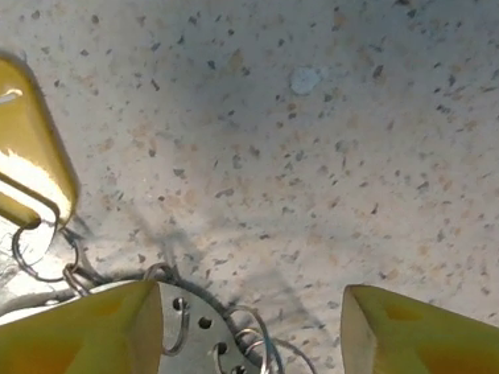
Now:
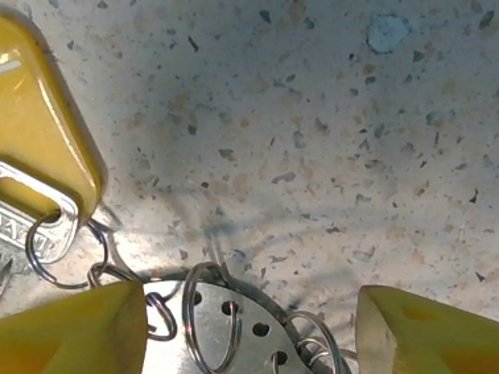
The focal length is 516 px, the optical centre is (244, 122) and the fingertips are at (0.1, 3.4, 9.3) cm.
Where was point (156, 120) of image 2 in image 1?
[123, 145]
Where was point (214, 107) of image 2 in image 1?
[170, 135]
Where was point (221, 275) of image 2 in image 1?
[172, 276]
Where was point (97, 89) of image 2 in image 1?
[76, 119]
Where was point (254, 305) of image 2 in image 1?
[200, 301]
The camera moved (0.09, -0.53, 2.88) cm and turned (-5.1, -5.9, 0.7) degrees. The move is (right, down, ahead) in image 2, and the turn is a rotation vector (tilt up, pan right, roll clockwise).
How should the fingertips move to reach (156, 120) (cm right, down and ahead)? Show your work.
Same point in image 1: (123, 145)
Lens distortion: small
With the camera's turn undone = (123, 145) rotated by (5.1, 5.9, -0.7) degrees = (178, 100)
Disparity in x = 178 - 156 = 22 px
Pixels from centre = 178 - 244 = -66 px
Depth = (focal length · move right - pixels from centre · move ahead) / disparity = (516 · 0.09 - (-66) · 2.88) / 22 = (46.44 - (-190.08)) / 22 = 236.52 / 22 = 10.8 cm
Right of the camera = (x - centre x) · depth / focal length = (156 - 244) · 10.8 / 516 = -1.8 cm
Down from the camera = (y - centre y) · depth / focal length = (120 - 122) · 10.8 / 516 = 0.0 cm
Offset = (right, down, depth) - fingertips = (-1.8, 0.0, 10.8) - (0.1, 3.4, 9.3) = (-1.9, -3.4, 1.5) cm
Between the fingers? no
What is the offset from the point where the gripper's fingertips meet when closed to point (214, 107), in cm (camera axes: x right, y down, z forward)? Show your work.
Same point in image 1: (170, 135)
Lens distortion: small
With the camera's turn undone = (170, 135) rotated by (5.1, 5.9, -0.7) degrees = (223, 90)
Disparity in y = 90 - 107 = -17 px
Pixels from centre = 90 - 122 = -32 px
Depth = (focal length · move down - pixels from centre · move ahead) / disparity = (516 · (-0.53) - (-32) · 2.88) / (-17) = (-273.48 - (-92.16)) / (-17) = -181.32 / (-17) = 10.7 cm
Right of the camera = (x - centre x) · depth / focal length = (214 - 244) · 10.7 / 516 = -0.6 cm
Down from the camera = (y - centre y) · depth / focal length = (107 - 122) · 10.7 / 516 = -0.3 cm
Offset = (right, down, depth) - fingertips = (-0.6, -0.3, 10.7) - (0.1, 3.4, 9.3) = (-0.7, -3.7, 1.4) cm
Between the fingers? no
